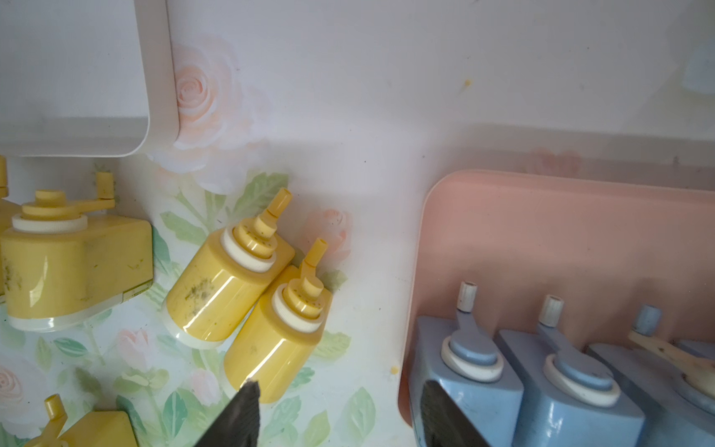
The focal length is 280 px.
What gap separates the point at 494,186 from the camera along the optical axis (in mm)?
216

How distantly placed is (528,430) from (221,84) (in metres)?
0.303

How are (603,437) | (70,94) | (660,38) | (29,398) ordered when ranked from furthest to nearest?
1. (29,398)
2. (70,94)
3. (660,38)
4. (603,437)

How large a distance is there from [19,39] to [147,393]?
0.312 m

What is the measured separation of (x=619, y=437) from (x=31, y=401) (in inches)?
20.56

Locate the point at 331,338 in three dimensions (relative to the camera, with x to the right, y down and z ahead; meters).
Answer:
(-0.025, 0.097, 0.247)

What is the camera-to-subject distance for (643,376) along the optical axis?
0.633 feet

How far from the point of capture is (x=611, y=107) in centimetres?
20.7

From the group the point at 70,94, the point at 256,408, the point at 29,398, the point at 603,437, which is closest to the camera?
the point at 256,408

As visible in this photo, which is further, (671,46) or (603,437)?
(671,46)

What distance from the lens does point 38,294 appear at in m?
0.163

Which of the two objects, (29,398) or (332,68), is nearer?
(332,68)

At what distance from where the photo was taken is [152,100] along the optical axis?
7.28 inches

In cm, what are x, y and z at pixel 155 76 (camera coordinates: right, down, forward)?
(-14.1, -9.5, 18.9)

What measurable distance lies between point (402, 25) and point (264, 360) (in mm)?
227

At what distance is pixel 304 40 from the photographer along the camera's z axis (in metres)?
0.206

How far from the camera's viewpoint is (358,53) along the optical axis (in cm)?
20.6

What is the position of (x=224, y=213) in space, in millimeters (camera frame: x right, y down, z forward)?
(-114, -7, 232)

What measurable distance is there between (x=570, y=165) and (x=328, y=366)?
0.806ft

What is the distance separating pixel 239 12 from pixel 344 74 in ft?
0.288

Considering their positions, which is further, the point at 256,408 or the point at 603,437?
the point at 603,437

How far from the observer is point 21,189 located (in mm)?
237

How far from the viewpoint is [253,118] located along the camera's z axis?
0.711ft
